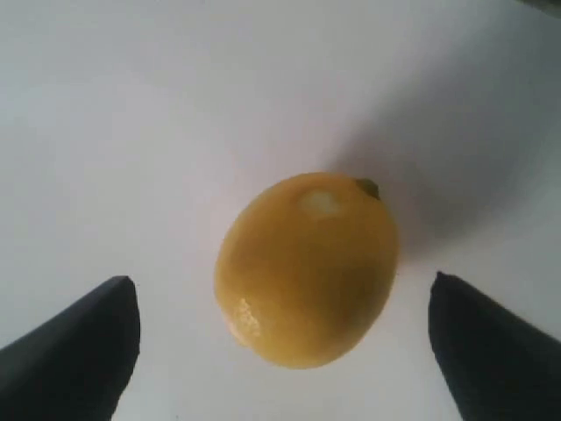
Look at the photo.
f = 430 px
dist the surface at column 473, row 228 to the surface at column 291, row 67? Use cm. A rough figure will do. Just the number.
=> 9
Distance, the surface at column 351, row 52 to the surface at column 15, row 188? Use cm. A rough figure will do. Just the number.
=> 18
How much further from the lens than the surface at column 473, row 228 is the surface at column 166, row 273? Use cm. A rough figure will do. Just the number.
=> 4
